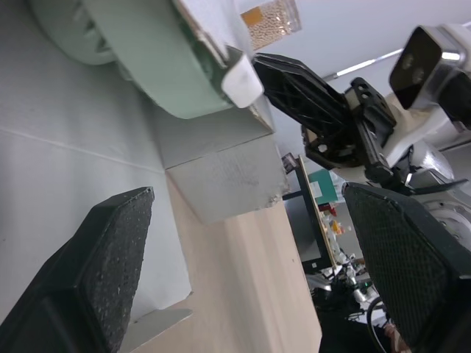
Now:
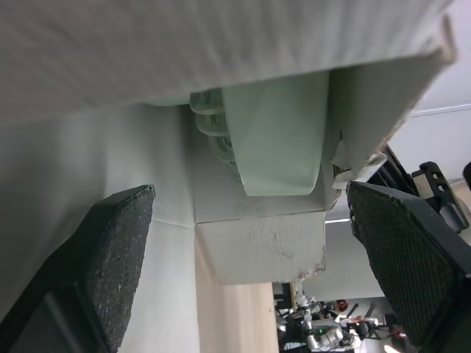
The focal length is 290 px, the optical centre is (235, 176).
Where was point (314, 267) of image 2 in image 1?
[280, 190]
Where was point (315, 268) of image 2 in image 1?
[281, 190]
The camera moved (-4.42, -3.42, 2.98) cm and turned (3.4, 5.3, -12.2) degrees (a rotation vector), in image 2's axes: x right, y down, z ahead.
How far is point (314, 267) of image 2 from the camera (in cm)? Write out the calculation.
Same point in image 1: (280, 190)
Lens distortion: small
Corrected for the turn = (280, 190) rotated by (-3.4, -5.3, 12.2) degrees = (247, 213)
Shift in x = 247 - 314 = -67 px
Pixels from centre = 247 - 235 = 12 px
Depth = (focal length · move right - pixels from centre · move ahead) / shift = (290 · (-4.42) - 12 · 2.98) / (-67) = (-1281.8 - 35.76) / (-67) = -1317.56 / (-67) = 19.7 cm
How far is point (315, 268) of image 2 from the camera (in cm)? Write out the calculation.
Same point in image 1: (281, 190)
Lens distortion: small
Corrected for the turn = (281, 190) rotated by (-3.4, -5.3, 12.2) degrees = (248, 214)
Shift in x = 248 - 315 = -67 px
Pixels from centre = 248 - 235 = 13 px
Depth = (focal length · move right - pixels from centre · move ahead) / shift = (290 · (-4.42) - 13 · 2.98) / (-67) = (-1281.8 - 38.74) / (-67) = -1320.54 / (-67) = 19.7 cm
